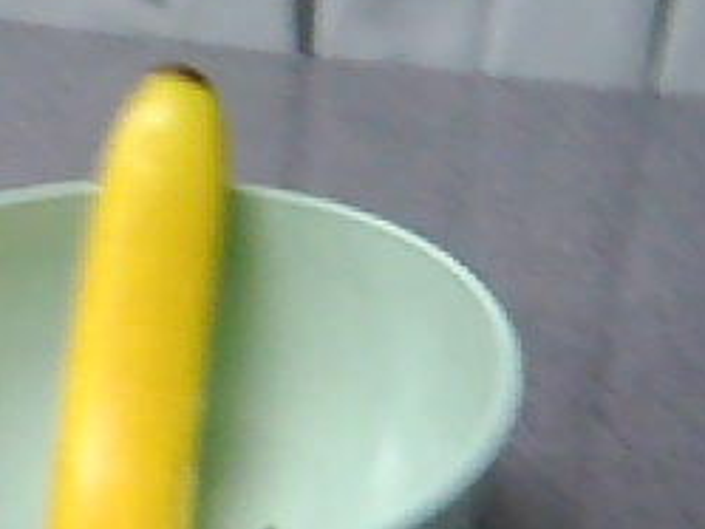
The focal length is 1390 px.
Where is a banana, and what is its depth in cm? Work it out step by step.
Location: (145, 312)
Edge pixels: (72, 326), (210, 342)
Apparent size = √((210 - 72)² + (342 - 326)²) = 139 px
Real size ≈ 3.8 cm
Depth = focal length × real size / apparent size = 1390 × 3.8 / 139 = 38.0 cm
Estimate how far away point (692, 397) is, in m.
0.490
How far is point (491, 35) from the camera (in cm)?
77.3
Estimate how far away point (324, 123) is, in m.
0.717
